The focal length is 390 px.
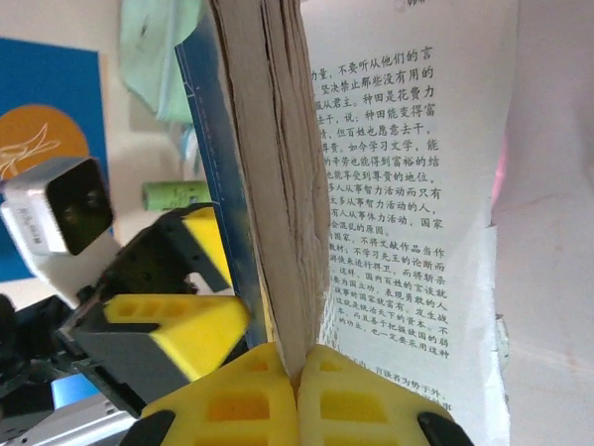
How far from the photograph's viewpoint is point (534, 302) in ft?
0.90

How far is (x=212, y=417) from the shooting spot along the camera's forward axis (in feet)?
0.22

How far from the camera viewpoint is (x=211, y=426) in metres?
0.06

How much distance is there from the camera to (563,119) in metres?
0.25

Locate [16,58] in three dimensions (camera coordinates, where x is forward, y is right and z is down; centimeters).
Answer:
(65.4, -48.2, -28.2)

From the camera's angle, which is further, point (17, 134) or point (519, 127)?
point (17, 134)

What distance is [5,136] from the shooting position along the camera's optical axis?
0.65 meters

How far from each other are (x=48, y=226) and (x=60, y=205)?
0.038ft

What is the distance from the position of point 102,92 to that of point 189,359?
739mm

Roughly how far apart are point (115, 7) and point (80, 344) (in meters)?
0.79

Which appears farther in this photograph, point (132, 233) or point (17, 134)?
point (132, 233)

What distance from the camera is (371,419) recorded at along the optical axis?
70mm

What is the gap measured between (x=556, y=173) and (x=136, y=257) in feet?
0.89

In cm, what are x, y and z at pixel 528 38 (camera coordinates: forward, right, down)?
(26.4, 15.6, -12.5)

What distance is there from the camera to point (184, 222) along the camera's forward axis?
0.802ft

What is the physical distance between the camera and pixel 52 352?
0.744ft

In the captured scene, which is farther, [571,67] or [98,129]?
[98,129]
